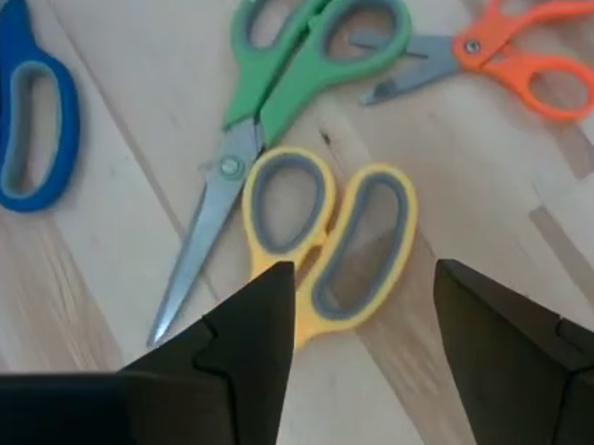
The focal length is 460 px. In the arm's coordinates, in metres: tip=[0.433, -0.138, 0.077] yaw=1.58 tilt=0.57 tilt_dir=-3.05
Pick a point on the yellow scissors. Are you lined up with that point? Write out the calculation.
Yellow scissors: at (328, 247)
Where the gripper would land: (367, 290)
Gap right in the image ≈ -0.016 m
Gap up in the image ≈ 0.018 m
Image right, in the arm's axes = (cos(yaw), sin(yaw)) = (cos(1.58), sin(1.58)) = (-0.009, 1.000)
Image up, in the arm's axes = (-sin(yaw), cos(yaw)) = (-1.000, -0.009)
Move = gap right × image right + gap up × image up = -0.016 × (-0.009, 1.000) + 0.018 × (-1.000, -0.009) = (-0.018, -0.016) m
Target = tip + move = (0.433, -0.138) + (-0.018, -0.016) = (0.415, -0.154) m
Distance to move = √((-0.018)² + (-0.016)²) = 0.024 m
Lined up (within 0.02 m)? 0.024 ≥ 0.02, so no
